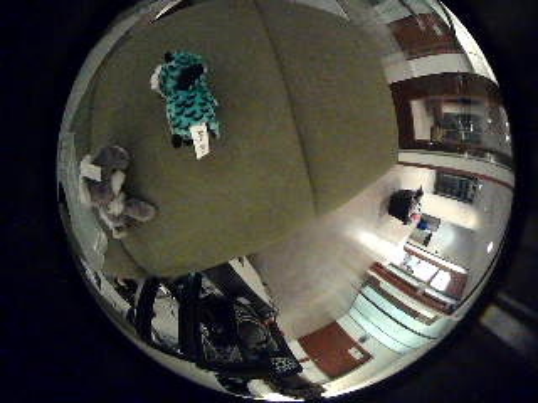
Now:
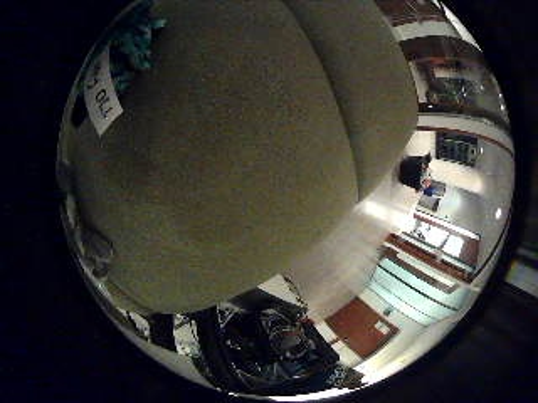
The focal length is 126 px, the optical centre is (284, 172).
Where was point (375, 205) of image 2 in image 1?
[361, 232]
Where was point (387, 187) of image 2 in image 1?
[374, 216]
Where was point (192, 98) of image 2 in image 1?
[228, 148]
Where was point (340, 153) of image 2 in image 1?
[299, 182]
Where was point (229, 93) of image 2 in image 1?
[245, 148]
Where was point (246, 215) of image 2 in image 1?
[242, 204]
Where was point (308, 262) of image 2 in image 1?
[287, 273]
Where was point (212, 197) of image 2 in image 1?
[229, 192]
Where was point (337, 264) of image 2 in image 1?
[315, 282]
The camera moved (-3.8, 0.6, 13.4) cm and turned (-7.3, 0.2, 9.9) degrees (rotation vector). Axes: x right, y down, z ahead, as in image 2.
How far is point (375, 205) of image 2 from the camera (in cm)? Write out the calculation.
In image 1: (361, 232)
Lens distortion: too large to triangulate
Estimated depth ≈ 118.7 cm
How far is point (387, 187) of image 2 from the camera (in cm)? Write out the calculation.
In image 1: (374, 216)
Lens distortion: too large to triangulate
Estimated depth ≈ 124.4 cm
